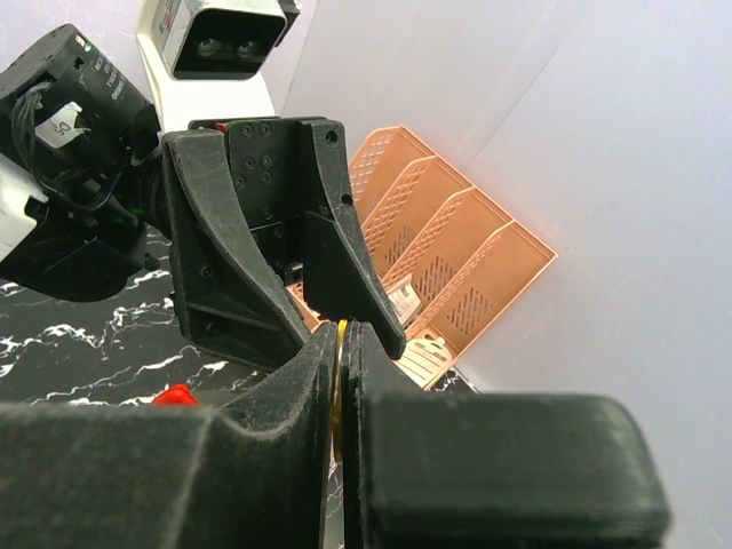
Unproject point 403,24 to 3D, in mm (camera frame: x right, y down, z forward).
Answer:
(59, -414, 727)

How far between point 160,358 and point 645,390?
675mm

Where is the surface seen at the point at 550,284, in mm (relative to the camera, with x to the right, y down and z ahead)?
(283, 8, 691)

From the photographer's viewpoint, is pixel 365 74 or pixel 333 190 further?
pixel 365 74

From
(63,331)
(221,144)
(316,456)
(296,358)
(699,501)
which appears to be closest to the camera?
(316,456)

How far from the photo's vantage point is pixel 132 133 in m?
0.23

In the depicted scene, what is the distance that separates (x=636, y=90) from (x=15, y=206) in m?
0.65

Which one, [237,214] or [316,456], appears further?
[237,214]

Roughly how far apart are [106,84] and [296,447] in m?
0.23

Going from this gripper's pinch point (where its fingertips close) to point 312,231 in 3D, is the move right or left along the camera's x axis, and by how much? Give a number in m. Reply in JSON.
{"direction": "left", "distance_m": 0.020}

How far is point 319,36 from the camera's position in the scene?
32.87 inches

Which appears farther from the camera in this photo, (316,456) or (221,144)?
(221,144)

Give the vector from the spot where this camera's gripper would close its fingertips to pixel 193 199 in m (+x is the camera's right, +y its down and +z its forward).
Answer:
(-0.060, -0.048, 0.028)

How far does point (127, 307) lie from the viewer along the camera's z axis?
2.014 ft

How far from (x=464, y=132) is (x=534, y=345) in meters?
0.36

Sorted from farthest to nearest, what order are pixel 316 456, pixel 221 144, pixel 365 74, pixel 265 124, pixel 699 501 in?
pixel 365 74 > pixel 699 501 > pixel 265 124 > pixel 221 144 > pixel 316 456

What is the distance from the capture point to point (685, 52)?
521mm

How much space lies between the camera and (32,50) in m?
0.21

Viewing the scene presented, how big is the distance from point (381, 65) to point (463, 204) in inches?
11.39

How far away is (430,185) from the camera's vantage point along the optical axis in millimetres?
728

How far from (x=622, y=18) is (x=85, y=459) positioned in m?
0.70

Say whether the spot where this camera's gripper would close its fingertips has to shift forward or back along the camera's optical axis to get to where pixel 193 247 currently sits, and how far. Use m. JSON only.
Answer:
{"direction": "forward", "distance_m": 0.047}

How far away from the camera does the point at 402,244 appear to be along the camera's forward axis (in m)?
0.80

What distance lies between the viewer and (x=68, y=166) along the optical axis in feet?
0.77

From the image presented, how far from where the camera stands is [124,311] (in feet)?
2.00

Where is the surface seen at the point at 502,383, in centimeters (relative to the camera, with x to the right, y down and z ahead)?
(23.8, 18.4, 78.8)

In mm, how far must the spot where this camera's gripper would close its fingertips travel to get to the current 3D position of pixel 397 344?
69
